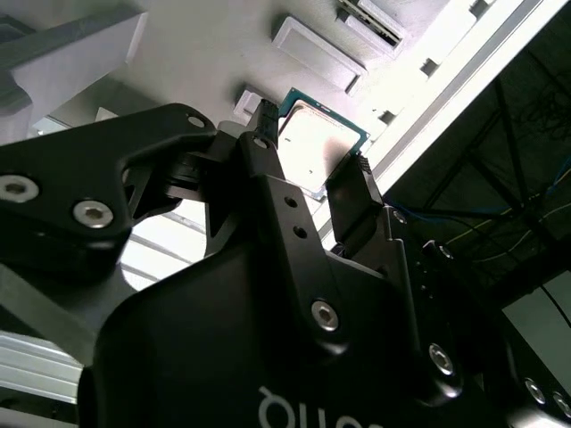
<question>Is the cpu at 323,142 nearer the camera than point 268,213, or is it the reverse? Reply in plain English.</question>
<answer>Point 268,213 is the nearer one.</answer>
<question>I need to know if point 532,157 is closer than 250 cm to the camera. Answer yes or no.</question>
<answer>yes</answer>
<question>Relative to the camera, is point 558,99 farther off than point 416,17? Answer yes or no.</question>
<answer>yes</answer>
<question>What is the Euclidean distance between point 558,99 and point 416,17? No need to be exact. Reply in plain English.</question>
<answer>Around 119 cm.</answer>
